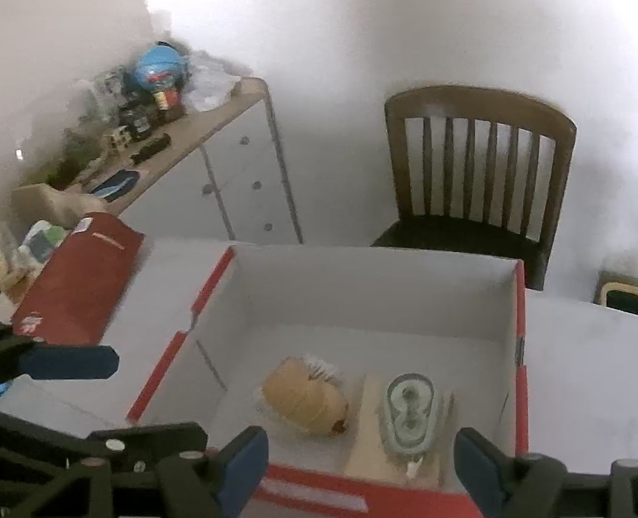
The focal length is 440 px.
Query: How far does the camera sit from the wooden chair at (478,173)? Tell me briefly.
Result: Roughly 42.4 in from the viewpoint.
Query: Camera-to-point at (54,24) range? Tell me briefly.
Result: Close to 33.9 in.
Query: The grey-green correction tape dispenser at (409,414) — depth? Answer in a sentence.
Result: The camera is 13.2 in from the grey-green correction tape dispenser at (409,414).
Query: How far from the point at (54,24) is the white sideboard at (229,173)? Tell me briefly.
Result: approx 24.9 in
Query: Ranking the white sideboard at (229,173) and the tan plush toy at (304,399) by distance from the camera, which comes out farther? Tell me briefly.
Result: the white sideboard
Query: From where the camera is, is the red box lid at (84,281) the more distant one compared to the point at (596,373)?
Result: yes
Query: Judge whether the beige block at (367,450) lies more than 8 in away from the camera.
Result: yes
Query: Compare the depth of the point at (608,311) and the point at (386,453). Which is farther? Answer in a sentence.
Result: That's the point at (608,311).
